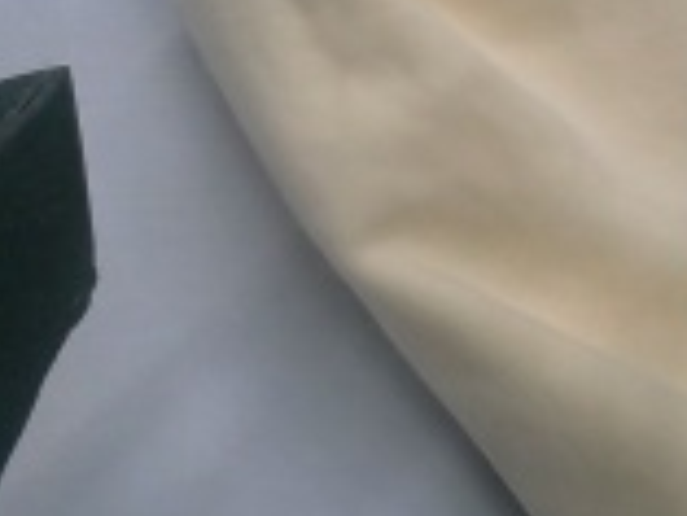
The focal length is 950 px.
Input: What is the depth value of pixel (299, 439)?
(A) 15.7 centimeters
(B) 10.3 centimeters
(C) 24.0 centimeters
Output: (A)
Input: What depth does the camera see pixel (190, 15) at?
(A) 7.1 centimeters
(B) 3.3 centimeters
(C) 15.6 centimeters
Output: (C)
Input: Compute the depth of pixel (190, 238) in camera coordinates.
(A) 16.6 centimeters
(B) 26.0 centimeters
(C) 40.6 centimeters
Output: (A)
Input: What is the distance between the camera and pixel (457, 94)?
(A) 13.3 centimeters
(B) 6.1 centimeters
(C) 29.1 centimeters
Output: (A)
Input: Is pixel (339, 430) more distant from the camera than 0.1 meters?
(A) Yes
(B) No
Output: (A)
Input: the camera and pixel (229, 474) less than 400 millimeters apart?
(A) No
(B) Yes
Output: (B)
